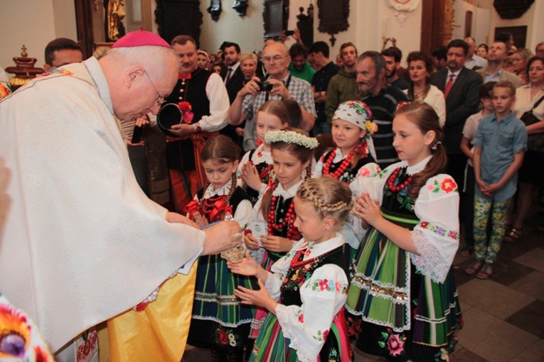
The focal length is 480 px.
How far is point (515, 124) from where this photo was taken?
3.86 meters

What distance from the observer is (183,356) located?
2.93 m

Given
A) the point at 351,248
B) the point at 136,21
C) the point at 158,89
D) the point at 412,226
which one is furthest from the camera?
the point at 136,21

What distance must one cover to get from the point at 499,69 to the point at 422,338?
14.9 feet

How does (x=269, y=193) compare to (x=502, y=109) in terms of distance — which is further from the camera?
(x=502, y=109)

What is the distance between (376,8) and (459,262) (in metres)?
5.44

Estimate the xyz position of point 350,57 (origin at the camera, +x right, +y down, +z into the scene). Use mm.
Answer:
(1004, -1570, 6051)

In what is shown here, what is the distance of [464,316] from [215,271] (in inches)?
74.0

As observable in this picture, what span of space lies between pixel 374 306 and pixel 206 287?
2.87ft

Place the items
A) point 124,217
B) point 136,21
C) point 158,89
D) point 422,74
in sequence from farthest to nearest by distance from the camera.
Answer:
point 136,21 > point 422,74 > point 158,89 > point 124,217

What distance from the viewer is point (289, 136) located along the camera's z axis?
2471mm

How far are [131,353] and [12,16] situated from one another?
416 centimetres

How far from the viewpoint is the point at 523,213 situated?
476 cm

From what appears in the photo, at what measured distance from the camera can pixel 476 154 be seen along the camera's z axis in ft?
13.4

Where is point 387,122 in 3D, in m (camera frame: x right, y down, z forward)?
(0.89, -0.45, 3.67)

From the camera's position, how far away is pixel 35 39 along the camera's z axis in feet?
16.0

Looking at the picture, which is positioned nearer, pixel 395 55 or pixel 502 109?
pixel 502 109

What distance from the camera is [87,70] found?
5.90 feet

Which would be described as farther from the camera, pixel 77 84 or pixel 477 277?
pixel 477 277

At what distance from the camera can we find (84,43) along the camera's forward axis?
5.45 metres

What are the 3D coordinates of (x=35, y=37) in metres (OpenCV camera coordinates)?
(-2.42, -1.46, 4.86)

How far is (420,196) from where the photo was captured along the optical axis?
223 cm

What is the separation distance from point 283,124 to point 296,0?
278 inches
